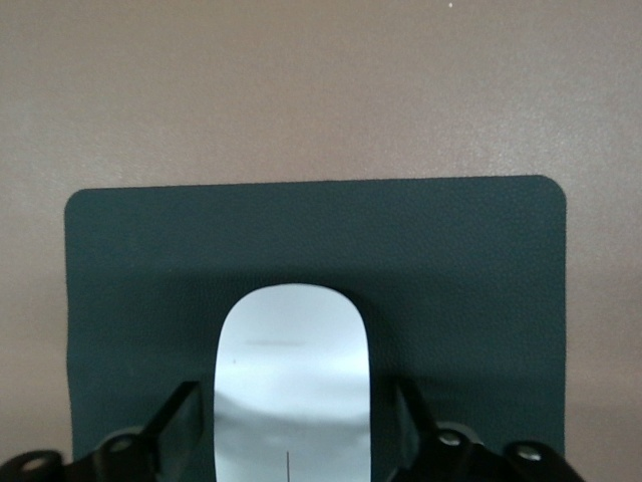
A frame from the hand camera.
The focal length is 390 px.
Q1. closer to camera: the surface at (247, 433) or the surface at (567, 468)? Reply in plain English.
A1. the surface at (567, 468)

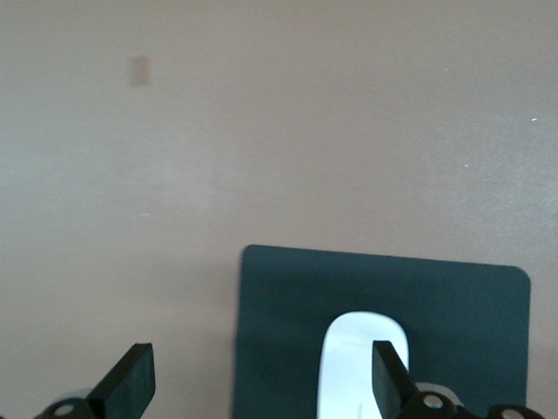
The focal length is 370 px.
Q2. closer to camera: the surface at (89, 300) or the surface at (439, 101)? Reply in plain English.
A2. the surface at (439, 101)

